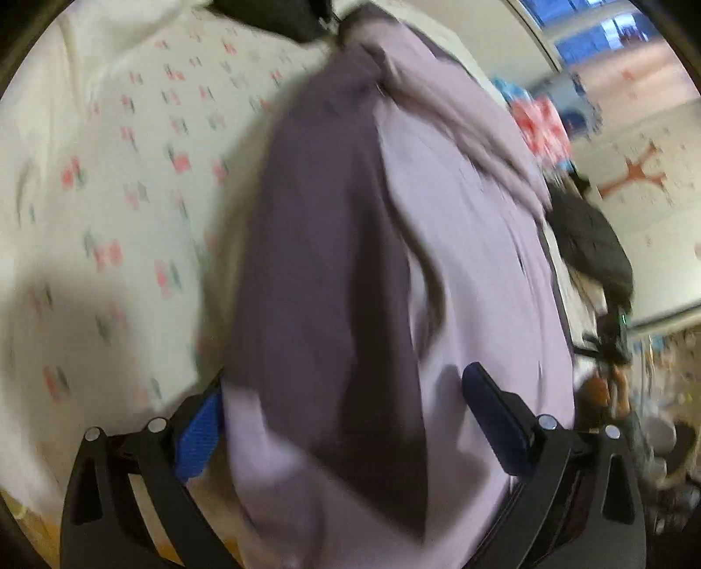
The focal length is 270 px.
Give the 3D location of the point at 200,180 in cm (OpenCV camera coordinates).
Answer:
(-8.3, -6.2, 12.2)

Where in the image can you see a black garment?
(592,250)

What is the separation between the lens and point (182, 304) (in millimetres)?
100

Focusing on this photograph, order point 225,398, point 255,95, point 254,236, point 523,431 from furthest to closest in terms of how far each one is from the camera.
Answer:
1. point 255,95
2. point 254,236
3. point 225,398
4. point 523,431

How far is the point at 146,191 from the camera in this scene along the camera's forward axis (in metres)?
0.097

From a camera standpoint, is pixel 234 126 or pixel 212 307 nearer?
pixel 212 307

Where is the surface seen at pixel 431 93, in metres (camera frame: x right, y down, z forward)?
(0.081, -0.201, 0.207)

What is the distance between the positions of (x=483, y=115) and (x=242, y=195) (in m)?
0.301

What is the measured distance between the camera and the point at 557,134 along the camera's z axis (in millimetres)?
746

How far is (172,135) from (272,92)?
102mm

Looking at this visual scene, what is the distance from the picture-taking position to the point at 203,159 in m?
0.127

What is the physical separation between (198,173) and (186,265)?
57mm

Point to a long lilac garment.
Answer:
(460, 263)

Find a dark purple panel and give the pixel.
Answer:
[316,263]

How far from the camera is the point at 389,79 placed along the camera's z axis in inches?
7.41

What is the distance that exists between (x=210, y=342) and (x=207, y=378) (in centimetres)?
1.6

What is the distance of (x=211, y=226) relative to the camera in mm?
121

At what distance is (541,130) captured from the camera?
2.197ft

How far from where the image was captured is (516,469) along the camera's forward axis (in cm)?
6.1

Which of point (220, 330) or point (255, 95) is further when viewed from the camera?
point (255, 95)
